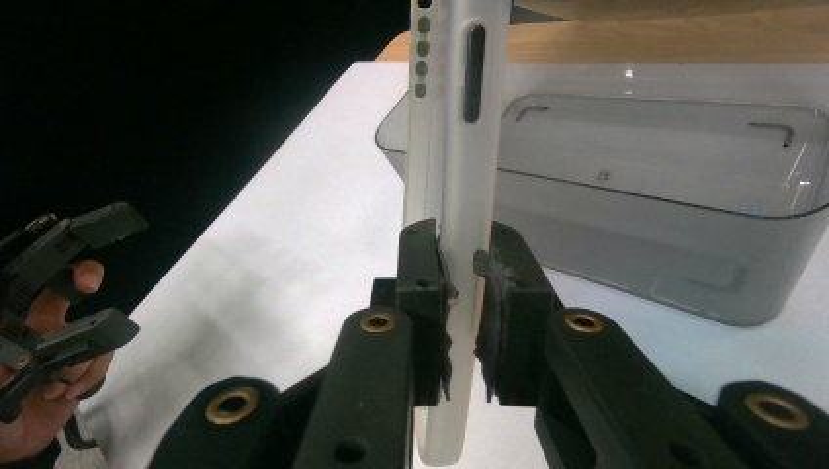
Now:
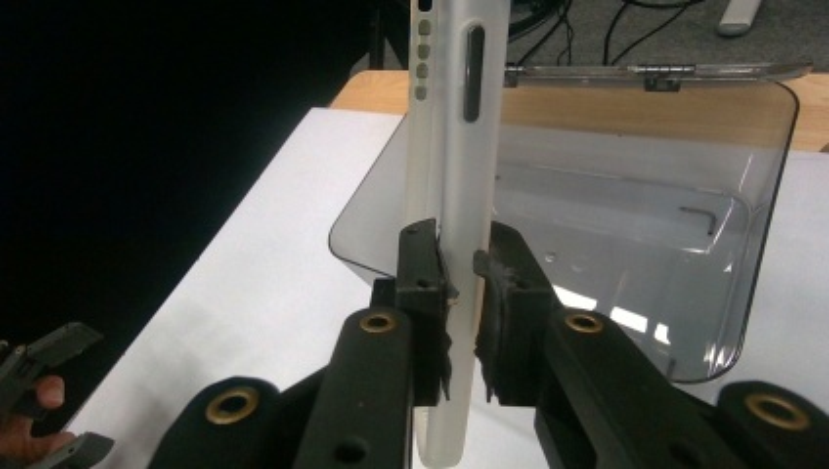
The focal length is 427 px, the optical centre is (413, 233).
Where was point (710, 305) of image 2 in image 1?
[786, 215]
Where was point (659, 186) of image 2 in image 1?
[725, 106]
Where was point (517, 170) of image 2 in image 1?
[566, 102]
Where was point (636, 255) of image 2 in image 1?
[698, 171]
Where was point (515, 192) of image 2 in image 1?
[564, 122]
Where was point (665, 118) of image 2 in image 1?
[731, 43]
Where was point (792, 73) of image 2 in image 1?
out of view
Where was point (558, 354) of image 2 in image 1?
on the gripper
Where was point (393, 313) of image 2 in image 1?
on the gripper
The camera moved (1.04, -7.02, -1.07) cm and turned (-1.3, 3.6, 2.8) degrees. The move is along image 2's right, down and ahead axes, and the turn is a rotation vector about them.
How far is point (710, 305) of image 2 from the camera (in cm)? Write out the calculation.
In image 1: (786, 215)
Lens distortion: small
With the camera's turn undone = (786, 215) rotated by (1.3, -3.6, -2.8) degrees = (740, 190)
Disparity in y = 190 - 305 = -115 px
Pixels from centre = 190 - 233 = -43 px
Depth = (focal length * move down - pixels from centre * move ahead) / disparity = (427 * (-7.02) - (-43) * (-1.07)) / (-115) = (-2997.54 - 46.01) / (-115) = -3043.55 / (-115) = 26.5 cm
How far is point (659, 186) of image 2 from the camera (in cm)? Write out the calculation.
In image 1: (725, 106)
Lens distortion: small
With the camera's turn undone = (725, 106) rotated by (1.3, -3.6, -2.8) degrees = (681, 87)
Disparity in y = 87 - 186 = -99 px
Pixels from centre = 87 - 233 = -146 px
Depth = (focal length * move down - pixels from centre * move ahead) / disparity = (427 * (-7.02) - (-146) * (-1.07)) / (-99) = (-2997.54 - 156.22) / (-99) = -3153.76 / (-99) = 31.9 cm
